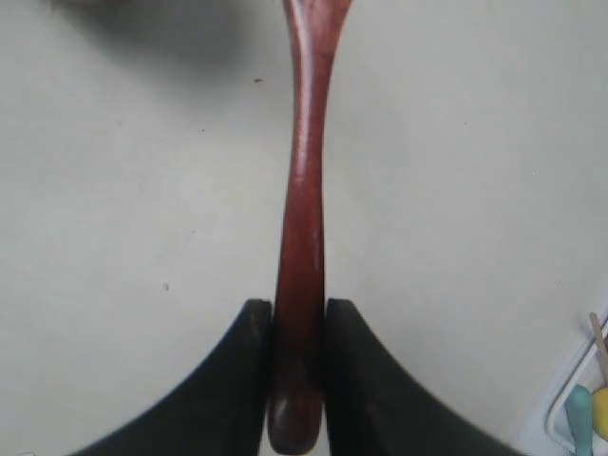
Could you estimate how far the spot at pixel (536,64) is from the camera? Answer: 346 mm
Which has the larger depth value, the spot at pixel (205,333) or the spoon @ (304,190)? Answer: the spot at pixel (205,333)
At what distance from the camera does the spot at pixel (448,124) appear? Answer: 318 mm
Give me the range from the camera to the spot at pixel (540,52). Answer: 345 mm
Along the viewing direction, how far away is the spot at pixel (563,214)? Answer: 415 mm
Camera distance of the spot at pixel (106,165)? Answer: 214 mm
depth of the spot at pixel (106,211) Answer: 219 mm
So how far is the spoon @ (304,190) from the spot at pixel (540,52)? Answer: 312 mm
